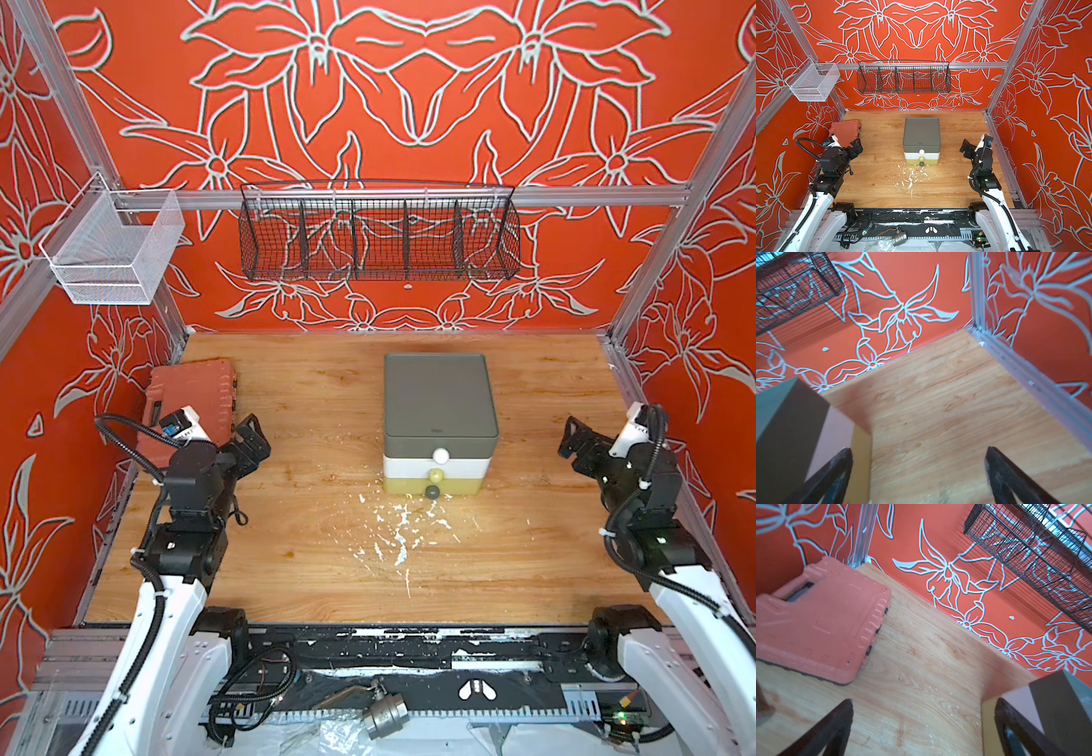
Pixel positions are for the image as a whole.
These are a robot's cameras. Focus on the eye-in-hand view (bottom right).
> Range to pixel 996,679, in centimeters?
Approximately 50.7 centimeters.
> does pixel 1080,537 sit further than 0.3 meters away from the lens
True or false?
True.
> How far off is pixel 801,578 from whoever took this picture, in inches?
Approximately 11.9 inches.
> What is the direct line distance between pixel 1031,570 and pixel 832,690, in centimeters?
Approximately 62.1 centimeters.
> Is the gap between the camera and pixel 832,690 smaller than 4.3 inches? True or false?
False.
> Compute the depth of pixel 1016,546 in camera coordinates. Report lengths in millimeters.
Approximately 412 millimeters.
